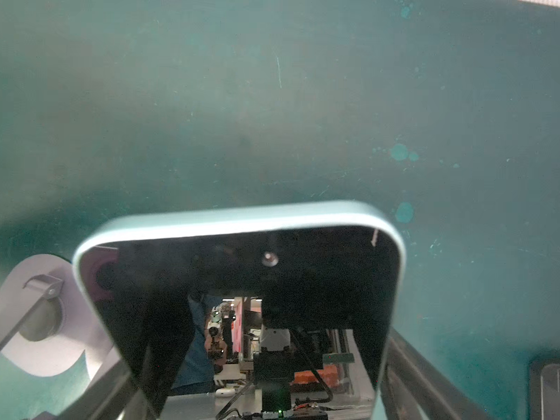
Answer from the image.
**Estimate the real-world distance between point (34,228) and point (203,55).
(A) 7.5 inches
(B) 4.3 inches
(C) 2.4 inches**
(A)

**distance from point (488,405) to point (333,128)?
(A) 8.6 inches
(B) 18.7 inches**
(A)

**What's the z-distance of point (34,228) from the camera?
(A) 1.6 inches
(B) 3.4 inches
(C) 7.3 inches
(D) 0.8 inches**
(C)

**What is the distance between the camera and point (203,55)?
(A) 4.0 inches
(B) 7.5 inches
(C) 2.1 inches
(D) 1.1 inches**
(B)

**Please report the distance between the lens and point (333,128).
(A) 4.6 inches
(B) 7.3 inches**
(B)

